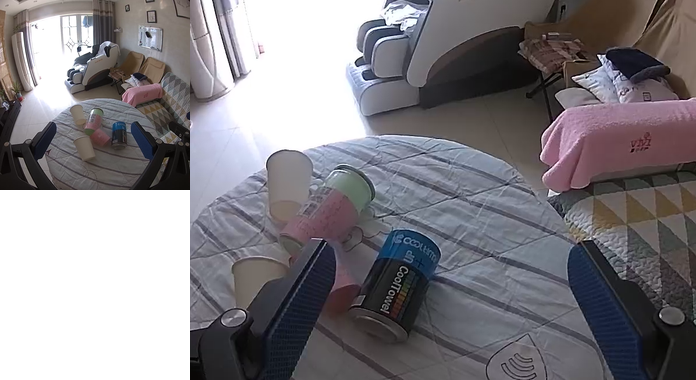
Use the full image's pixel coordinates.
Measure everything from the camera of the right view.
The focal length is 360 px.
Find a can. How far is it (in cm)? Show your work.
Pixel: (398, 286)
Edges: (369, 271), (424, 297)
Size in the image = √((424 - 369)² + (297 - 271)²) = 61 px
True size ≈ 6.0 cm
Depth = focal length × true size / size in the image = 360 × 6.0 / 61 = 35.4 cm
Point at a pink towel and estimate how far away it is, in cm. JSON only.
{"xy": [631, 138], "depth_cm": 90.0}
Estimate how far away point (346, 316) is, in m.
0.352
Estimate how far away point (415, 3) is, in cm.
209.8
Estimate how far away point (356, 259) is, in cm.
41.5
